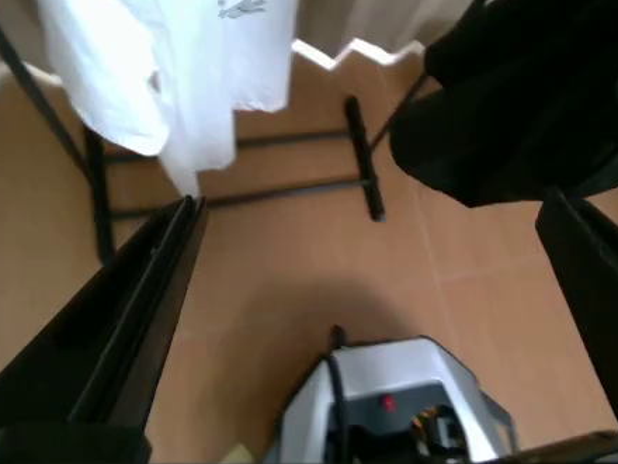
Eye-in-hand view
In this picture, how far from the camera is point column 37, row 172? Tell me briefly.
1.24 metres or so.
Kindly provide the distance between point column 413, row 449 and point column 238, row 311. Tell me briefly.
0.54 metres or so.
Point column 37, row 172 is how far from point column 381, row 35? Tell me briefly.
The distance is about 1.05 metres.
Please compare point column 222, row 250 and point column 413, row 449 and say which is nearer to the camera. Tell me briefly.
Point column 413, row 449 is in front.
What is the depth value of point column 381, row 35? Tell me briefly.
Roughly 1.41 metres.
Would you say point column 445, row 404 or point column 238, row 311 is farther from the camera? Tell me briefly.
point column 238, row 311
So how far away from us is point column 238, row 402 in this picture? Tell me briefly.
Estimated at 1.14 metres.
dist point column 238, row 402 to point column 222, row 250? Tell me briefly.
Roughly 0.39 metres.
